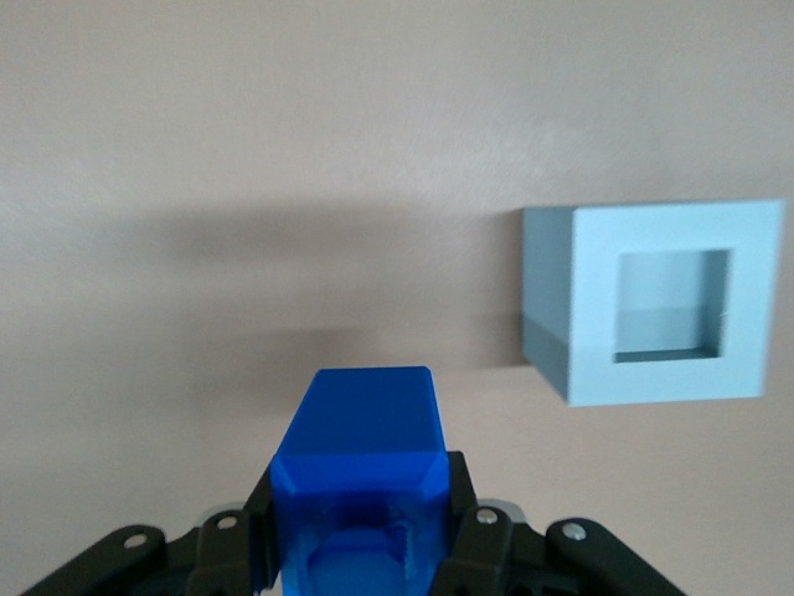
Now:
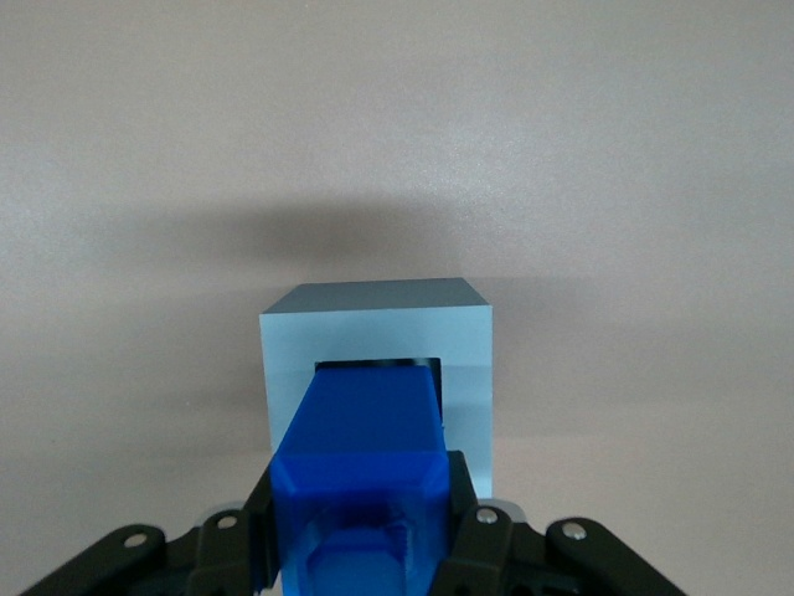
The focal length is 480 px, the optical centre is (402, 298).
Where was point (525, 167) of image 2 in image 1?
[734, 99]
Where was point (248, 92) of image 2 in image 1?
[487, 26]
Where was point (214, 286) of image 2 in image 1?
[442, 211]
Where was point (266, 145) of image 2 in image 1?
[500, 77]
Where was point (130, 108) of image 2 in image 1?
[376, 40]
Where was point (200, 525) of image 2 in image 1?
on the gripper
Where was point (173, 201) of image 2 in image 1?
[409, 130]
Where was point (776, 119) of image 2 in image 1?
out of view
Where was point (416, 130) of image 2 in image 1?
[638, 65]
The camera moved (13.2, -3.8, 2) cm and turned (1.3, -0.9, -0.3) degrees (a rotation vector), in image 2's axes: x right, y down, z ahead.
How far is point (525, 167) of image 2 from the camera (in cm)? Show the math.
Same point in image 1: (734, 99)
Lens distortion: small
Without the rotation = (734, 99) rotated by (-1.3, 0.9, 0.3) degrees = (743, 111)
Shift in x = 743 − 525 = 218 px
Pixels from centre = 743 − 402 = 341 px
Depth = (focal length × move right − pixels from centre × move ahead) ÷ shift = (480 × 13.2 − 341 × 2) ÷ 218 = (6336 − 682) ÷ 218 = 5654 ÷ 218 = 25.9 cm
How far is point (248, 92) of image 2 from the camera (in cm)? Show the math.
Same point in image 1: (487, 26)
Lens distortion: small
Without the rotation = (487, 26) rotated by (-1.3, 0.9, 0.3) degrees = (495, 40)
Shift in x = 495 − 248 = 247 px
Pixels from centre = 495 − 402 = 93 px
Depth = (focal length × move right − pixels from centre × move ahead) ÷ shift = (480 × 13.2 − 93 × 2) ÷ 247 = (6336 − 186) ÷ 247 = 6150 ÷ 247 = 24.9 cm
